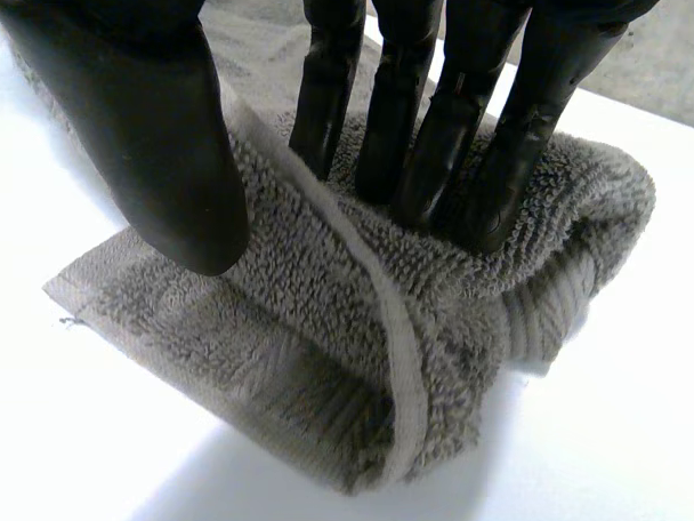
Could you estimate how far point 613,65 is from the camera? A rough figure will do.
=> Approximately 60 centimetres
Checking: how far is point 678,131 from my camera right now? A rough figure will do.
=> Approximately 54 centimetres
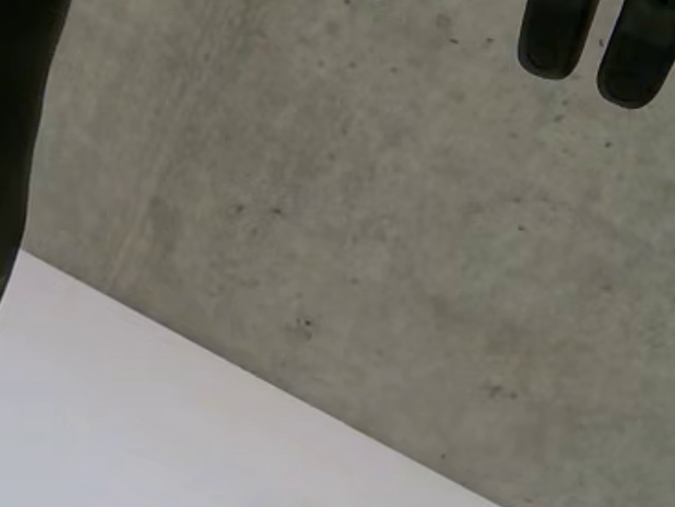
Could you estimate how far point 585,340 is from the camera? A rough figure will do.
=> Approximately 70 centimetres
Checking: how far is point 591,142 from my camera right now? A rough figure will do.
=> Approximately 67 centimetres
